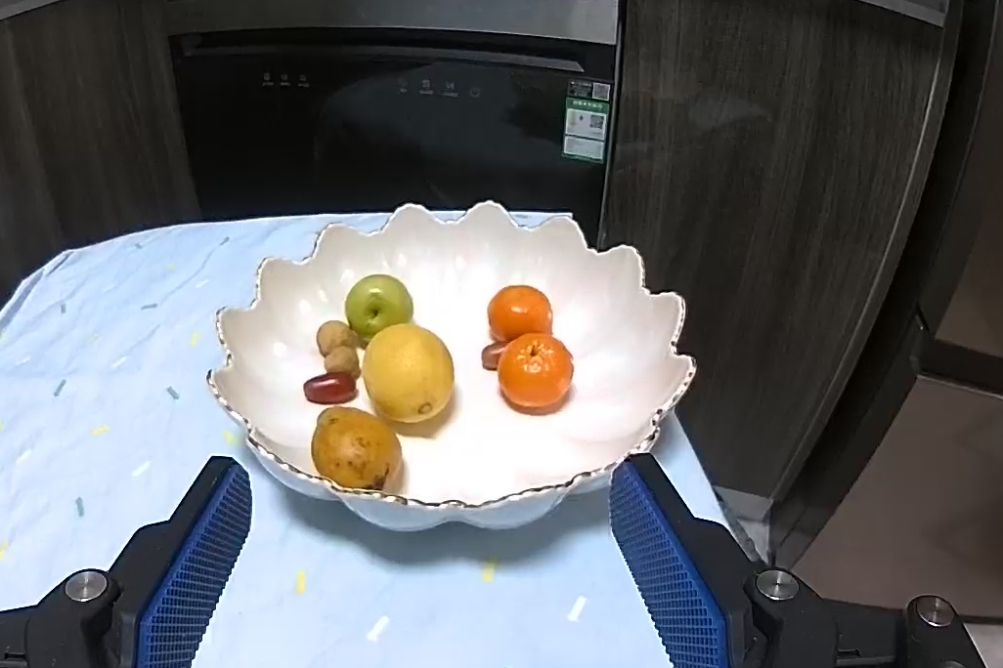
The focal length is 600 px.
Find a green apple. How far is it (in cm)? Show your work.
Position in the image: (379, 301)
Edge pixels: (345, 318), (406, 290)
Size in the image = sqrt((406 - 345)**2 + (318 - 290)**2) = 67 px
Physical size ~ 4.6 cm
Distance from the camera = focal length * physical size / size in the image = 600 * 4.6 / 67 = 41.2 cm
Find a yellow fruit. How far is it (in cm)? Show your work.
Position in the image: (407, 367)
Edge pixels: (408, 323), (408, 422)
Size in the image = 422 - 323 = 99 px
Physical size ~ 5.8 cm
Distance from the camera = focal length * physical size / size in the image = 600 * 5.8 / 99 = 35.2 cm
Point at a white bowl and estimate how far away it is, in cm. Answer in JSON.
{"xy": [488, 464], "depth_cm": 33.4}
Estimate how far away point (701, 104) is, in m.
0.513
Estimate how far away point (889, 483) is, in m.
0.498
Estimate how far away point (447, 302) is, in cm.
45.4
